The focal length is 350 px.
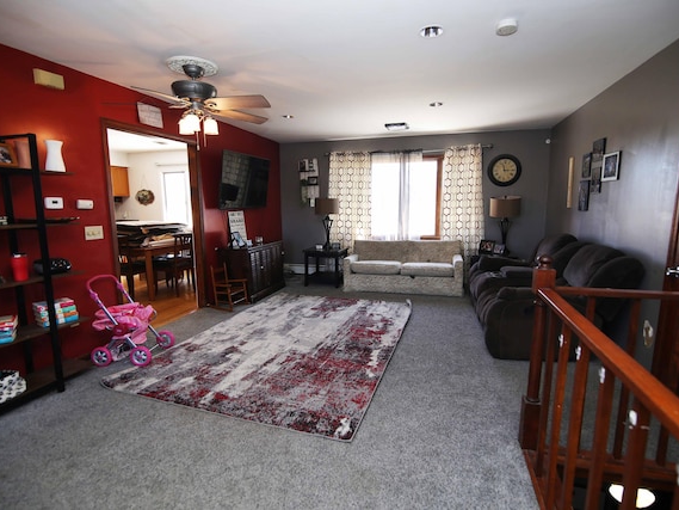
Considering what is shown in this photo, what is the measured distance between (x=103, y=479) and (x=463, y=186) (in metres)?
5.58

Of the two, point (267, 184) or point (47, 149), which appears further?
point (267, 184)

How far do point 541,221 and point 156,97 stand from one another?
5631mm

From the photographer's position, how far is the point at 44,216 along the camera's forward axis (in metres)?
2.64

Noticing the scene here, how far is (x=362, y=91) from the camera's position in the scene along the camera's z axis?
3.62m

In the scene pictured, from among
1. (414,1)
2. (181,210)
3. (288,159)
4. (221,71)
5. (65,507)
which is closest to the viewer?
(65,507)

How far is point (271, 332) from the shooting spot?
3807mm

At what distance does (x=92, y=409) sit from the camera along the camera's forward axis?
2482 millimetres

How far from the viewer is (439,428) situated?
2.19m

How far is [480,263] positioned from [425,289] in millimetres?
879

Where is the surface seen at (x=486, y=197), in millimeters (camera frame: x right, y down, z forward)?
(2445, -948, 5781)

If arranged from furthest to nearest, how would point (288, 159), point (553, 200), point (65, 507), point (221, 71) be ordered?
point (288, 159) → point (553, 200) → point (221, 71) → point (65, 507)

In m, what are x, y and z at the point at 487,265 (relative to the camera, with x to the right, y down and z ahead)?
(2.05, 0.15, 4.80)

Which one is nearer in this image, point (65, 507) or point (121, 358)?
point (65, 507)

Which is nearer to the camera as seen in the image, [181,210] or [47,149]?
[47,149]

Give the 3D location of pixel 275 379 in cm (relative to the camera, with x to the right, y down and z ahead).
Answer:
(-51, 99, 281)

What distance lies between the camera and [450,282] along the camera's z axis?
5142mm

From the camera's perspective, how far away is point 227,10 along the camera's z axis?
83.4 inches

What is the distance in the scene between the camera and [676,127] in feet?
8.15

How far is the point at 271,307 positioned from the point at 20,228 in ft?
8.98

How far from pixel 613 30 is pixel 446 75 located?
1218mm

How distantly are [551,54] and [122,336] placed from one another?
4.29 metres

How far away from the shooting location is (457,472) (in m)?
1.83
